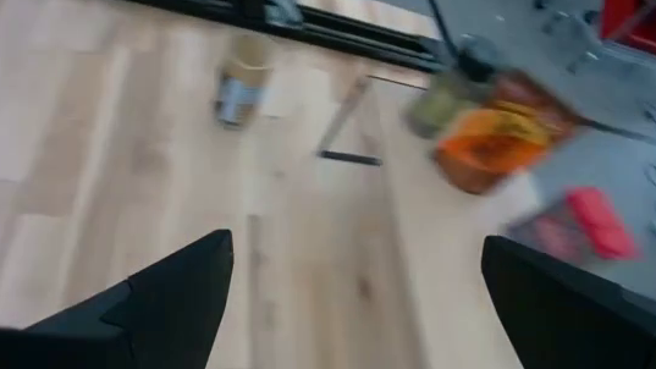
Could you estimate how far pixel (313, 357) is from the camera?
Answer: 41.0 cm
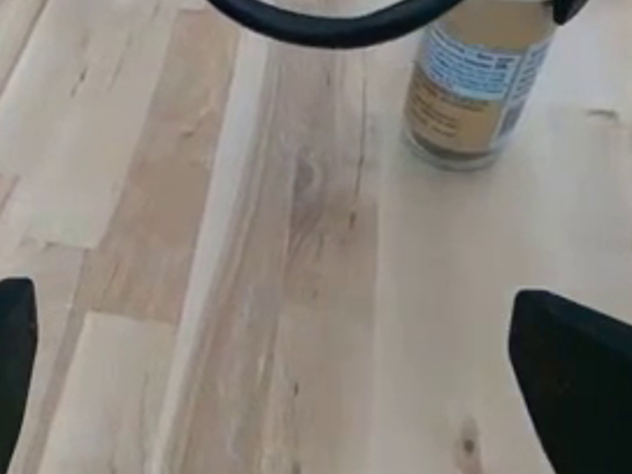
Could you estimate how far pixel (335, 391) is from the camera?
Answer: 33.3 cm
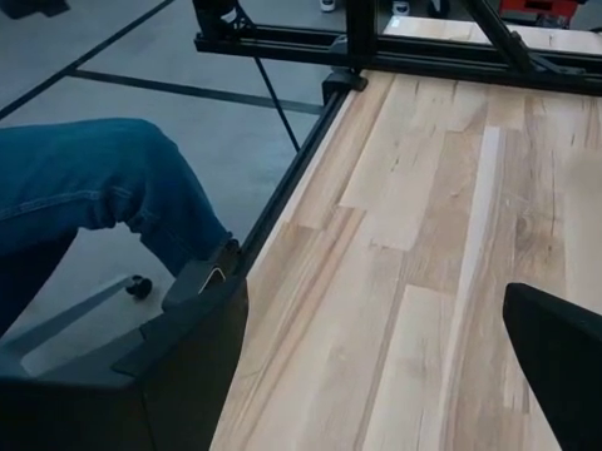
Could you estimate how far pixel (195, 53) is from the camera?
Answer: 234.9 cm
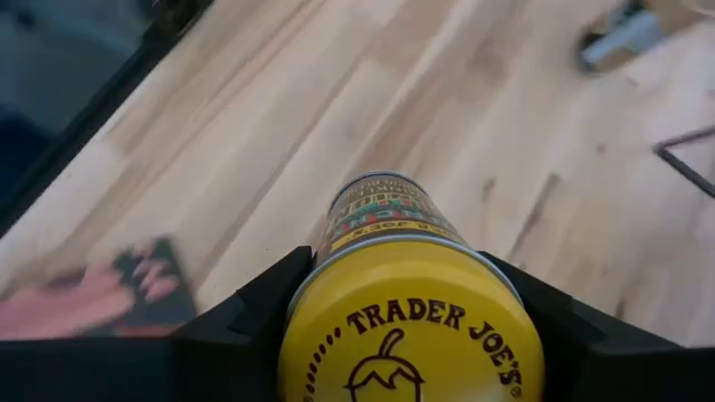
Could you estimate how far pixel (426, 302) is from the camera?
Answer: 6.3 cm
